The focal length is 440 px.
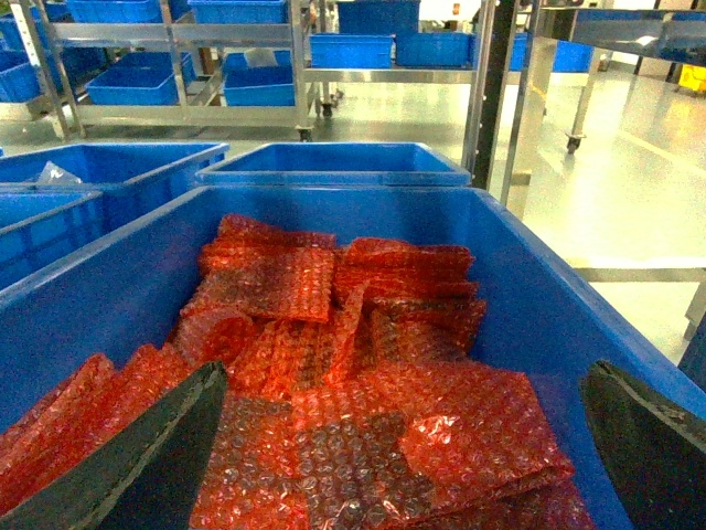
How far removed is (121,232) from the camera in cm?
36.1

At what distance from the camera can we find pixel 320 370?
34.7 centimetres

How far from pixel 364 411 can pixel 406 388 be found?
0.03 m

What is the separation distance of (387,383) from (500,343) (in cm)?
14.0

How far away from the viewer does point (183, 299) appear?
444 mm

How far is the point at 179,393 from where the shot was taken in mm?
84

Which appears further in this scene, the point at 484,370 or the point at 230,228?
the point at 230,228

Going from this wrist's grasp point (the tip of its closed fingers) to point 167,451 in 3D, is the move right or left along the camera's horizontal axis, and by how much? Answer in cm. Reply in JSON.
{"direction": "left", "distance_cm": 4.1}

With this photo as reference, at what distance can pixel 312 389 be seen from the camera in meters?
0.30

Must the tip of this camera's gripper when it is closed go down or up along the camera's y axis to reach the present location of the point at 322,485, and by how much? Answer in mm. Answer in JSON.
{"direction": "down", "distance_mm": 84}

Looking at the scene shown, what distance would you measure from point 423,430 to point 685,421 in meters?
0.18

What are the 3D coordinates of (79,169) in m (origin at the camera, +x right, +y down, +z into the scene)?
(-0.596, -0.226, 0.940)

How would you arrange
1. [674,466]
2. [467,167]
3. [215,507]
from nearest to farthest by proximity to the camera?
[674,466] < [215,507] < [467,167]

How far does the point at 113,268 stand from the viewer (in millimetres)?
334

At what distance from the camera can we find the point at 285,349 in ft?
1.15

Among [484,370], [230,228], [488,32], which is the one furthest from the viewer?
[488,32]

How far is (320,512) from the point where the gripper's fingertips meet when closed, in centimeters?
14.3

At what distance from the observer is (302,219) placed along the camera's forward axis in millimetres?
543

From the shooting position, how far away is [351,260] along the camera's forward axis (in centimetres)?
46.3

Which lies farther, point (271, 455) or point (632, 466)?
point (271, 455)

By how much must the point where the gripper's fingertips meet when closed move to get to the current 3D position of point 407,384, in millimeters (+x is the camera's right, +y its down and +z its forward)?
(22, 48, 184)

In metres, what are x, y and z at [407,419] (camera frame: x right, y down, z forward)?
(0.028, 0.084, 0.259)

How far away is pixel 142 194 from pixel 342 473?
511mm

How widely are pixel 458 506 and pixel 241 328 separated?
0.688ft

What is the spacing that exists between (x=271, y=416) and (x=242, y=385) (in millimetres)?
39

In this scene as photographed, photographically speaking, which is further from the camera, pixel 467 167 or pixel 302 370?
pixel 467 167

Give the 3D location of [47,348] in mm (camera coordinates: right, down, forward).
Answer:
(-188, 44, 267)
